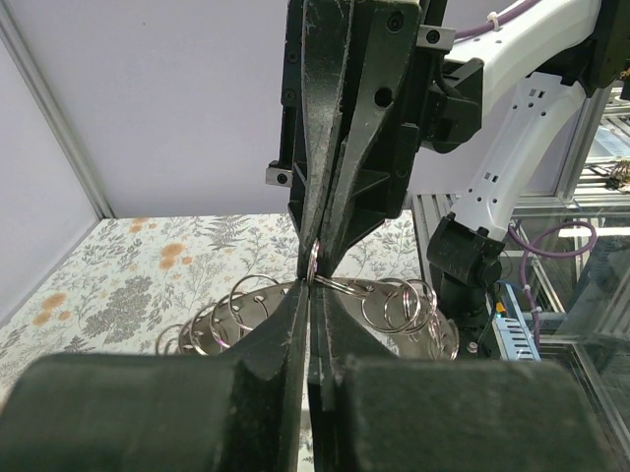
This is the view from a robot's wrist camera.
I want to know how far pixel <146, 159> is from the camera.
837 millimetres

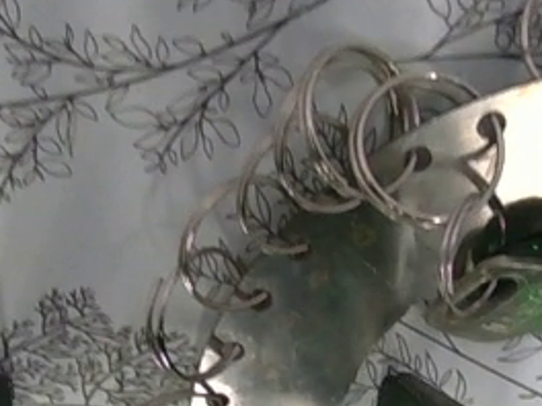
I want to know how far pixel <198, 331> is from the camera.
143 millimetres

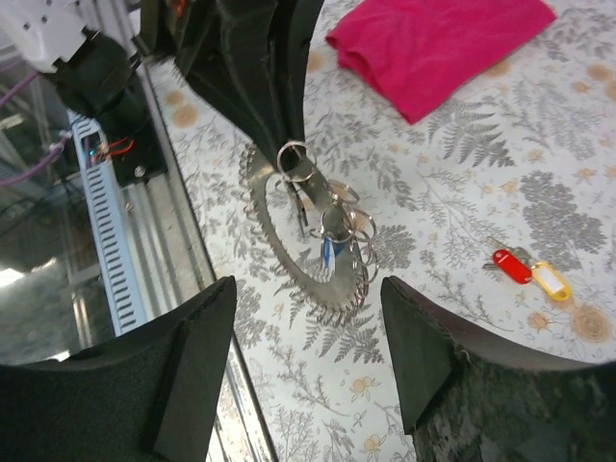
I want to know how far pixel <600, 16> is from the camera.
548 millimetres

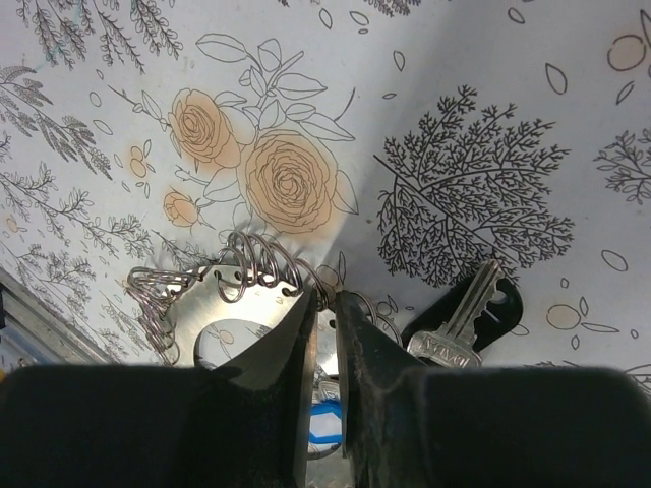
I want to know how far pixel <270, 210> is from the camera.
151 millimetres

